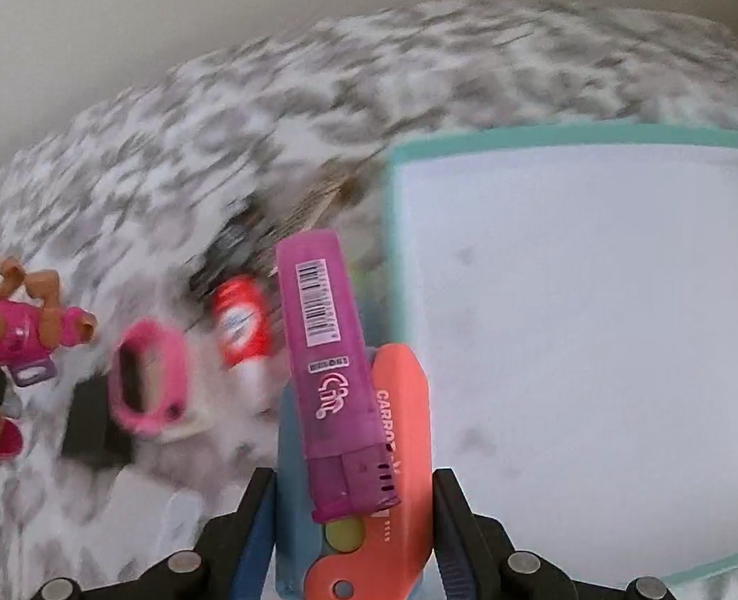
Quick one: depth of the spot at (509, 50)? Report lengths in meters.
About 0.321 meters.
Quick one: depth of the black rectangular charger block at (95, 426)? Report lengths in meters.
About 0.204 meters.
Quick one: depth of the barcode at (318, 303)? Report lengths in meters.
About 0.112 meters.
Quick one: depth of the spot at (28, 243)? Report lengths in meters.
About 0.386 meters.
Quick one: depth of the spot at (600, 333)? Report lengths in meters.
About 0.189 meters.
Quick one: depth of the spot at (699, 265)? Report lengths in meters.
About 0.192 meters.
